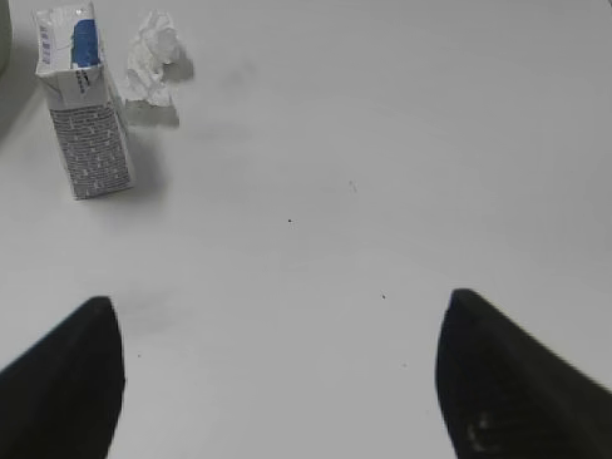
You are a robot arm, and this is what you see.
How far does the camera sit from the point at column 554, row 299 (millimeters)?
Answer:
The range from the camera to the point at column 554, row 299 is 361 millimeters.
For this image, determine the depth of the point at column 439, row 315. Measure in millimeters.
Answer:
The depth of the point at column 439, row 315 is 352 millimeters.
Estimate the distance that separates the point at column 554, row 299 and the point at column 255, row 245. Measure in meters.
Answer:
Measured in 3D, the distance from the point at column 554, row 299 to the point at column 255, row 245 is 0.178 meters.
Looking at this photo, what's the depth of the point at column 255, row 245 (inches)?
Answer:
Seen from the camera, the point at column 255, row 245 lies at a depth of 14.8 inches.
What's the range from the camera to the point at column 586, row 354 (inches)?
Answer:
Along the camera's viewing axis, the point at column 586, row 354 is 13.4 inches out.
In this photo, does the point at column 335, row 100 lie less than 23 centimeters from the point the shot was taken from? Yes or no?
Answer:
No.
